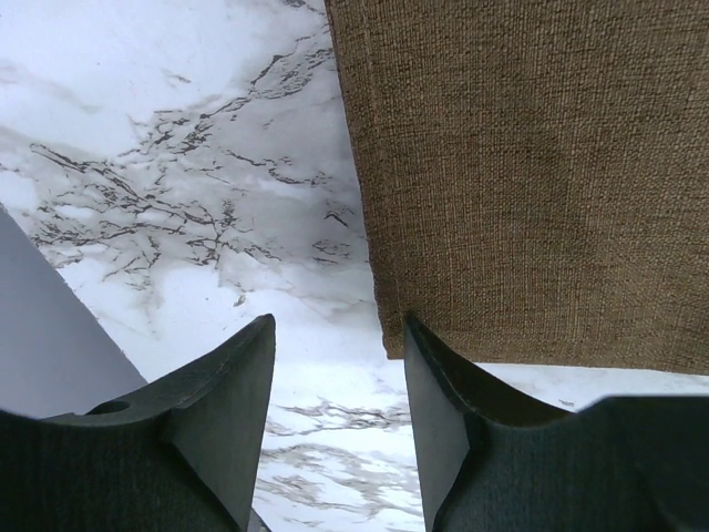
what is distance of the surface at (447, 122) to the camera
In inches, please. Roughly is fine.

5 inches

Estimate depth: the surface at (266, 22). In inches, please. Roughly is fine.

4 inches

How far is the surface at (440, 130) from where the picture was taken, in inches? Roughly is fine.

5 inches

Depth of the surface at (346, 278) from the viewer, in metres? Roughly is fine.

0.16 metres

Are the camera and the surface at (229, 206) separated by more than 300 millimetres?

no

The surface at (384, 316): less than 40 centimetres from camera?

yes

